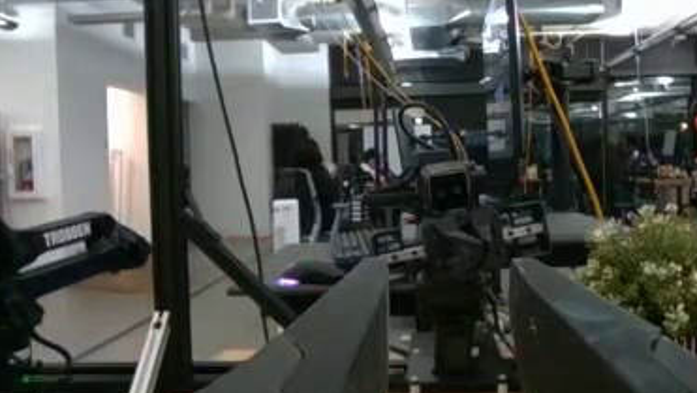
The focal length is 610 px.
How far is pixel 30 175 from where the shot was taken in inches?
186.98

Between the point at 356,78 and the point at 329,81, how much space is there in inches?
8.72

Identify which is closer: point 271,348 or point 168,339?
point 271,348

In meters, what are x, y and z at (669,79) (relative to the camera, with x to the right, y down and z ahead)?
(2.556, -0.923, 4.592)

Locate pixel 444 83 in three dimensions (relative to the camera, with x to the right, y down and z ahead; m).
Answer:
(0.786, -0.914, 4.868)

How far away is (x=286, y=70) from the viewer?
5043mm

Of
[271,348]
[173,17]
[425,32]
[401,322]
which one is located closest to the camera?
[271,348]

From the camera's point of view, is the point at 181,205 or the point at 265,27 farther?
the point at 265,27

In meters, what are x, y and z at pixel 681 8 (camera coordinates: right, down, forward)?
(2.619, -1.477, 4.515)

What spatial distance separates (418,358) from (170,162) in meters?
0.412

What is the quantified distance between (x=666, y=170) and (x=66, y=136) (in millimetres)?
4601

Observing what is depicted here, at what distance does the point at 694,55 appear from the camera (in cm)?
455.3

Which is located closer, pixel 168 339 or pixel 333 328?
pixel 333 328

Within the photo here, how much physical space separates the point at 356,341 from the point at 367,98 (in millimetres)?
4792

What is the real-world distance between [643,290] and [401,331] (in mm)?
498

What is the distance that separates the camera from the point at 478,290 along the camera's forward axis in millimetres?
745

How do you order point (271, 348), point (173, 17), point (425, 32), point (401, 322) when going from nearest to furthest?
point (271, 348) → point (173, 17) → point (401, 322) → point (425, 32)

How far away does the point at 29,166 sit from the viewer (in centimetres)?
474.9

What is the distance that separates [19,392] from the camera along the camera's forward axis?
2.670 ft

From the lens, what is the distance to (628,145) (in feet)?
15.149

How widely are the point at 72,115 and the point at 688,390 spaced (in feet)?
17.587

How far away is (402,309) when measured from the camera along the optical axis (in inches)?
42.22

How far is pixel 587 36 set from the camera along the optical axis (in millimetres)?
4749
